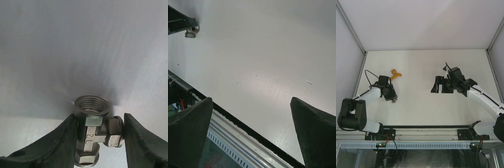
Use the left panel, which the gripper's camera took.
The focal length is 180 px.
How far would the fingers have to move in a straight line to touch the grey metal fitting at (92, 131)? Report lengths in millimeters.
about 18 millimeters
